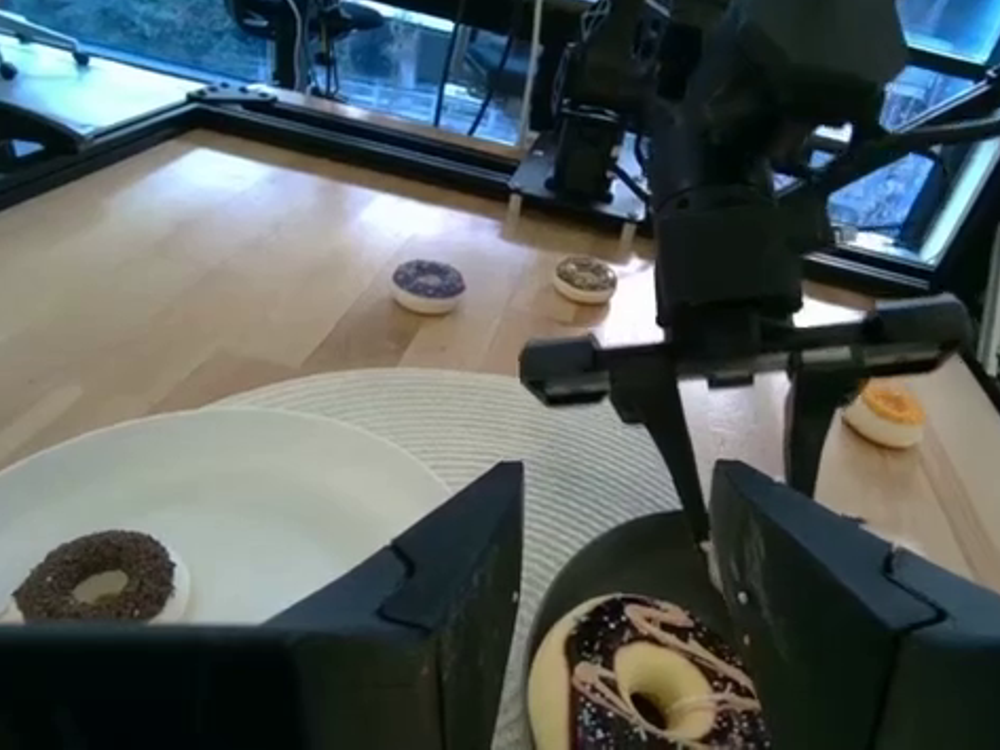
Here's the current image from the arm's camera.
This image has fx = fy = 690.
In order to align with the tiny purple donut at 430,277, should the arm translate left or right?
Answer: Left
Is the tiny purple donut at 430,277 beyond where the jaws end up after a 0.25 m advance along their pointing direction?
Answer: Yes
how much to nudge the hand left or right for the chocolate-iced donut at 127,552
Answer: Left 157 mm
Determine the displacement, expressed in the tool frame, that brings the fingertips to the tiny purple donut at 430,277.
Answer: Left 98 mm / down 37 mm / forward 355 mm
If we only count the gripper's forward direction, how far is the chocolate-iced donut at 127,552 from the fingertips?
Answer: Roughly 99 mm
